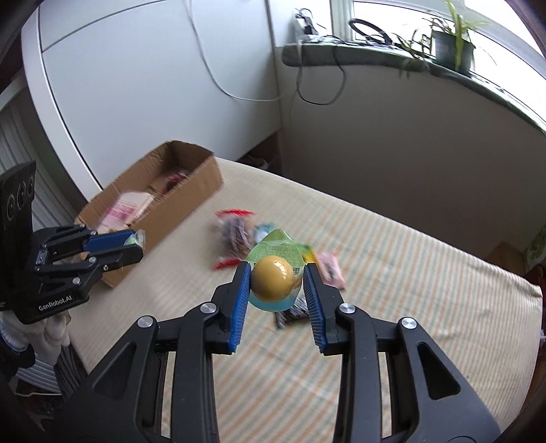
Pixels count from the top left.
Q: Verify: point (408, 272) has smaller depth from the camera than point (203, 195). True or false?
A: True.
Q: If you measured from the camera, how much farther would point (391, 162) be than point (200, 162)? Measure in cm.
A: 20.8 cm.
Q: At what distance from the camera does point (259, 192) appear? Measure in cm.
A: 32.3 cm.
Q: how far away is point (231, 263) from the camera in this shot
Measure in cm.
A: 24.0 cm.
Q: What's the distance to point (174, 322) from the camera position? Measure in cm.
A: 7.1 cm.
